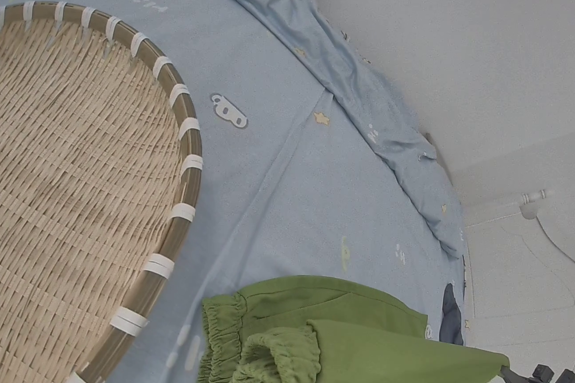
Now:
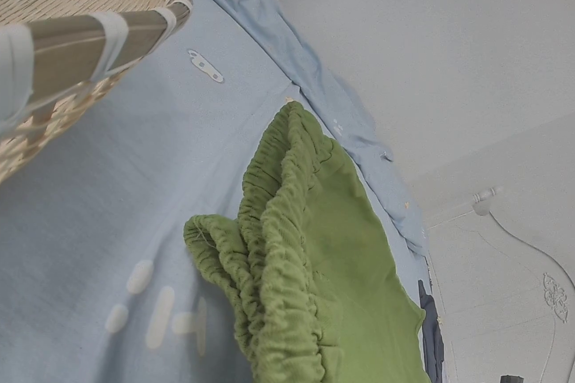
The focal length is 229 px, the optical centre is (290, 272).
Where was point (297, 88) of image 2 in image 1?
[330, 97]
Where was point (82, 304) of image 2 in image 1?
[151, 354]
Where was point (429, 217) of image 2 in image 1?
[473, 214]
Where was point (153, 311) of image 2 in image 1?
[192, 354]
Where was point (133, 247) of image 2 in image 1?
[178, 315]
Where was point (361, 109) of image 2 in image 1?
[403, 105]
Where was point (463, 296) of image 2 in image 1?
[495, 303]
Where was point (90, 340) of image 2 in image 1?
[156, 373]
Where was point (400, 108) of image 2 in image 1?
[451, 94]
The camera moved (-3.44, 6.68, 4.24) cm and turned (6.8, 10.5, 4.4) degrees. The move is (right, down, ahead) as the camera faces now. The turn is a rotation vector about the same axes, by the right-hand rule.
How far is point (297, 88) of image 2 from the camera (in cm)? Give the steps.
In image 1: (330, 97)
Lens distortion: too large to triangulate
Estimated depth ≈ 39.1 cm
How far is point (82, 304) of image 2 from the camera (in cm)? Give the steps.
In image 1: (151, 354)
Lens distortion: too large to triangulate
Estimated depth ≈ 6.8 cm
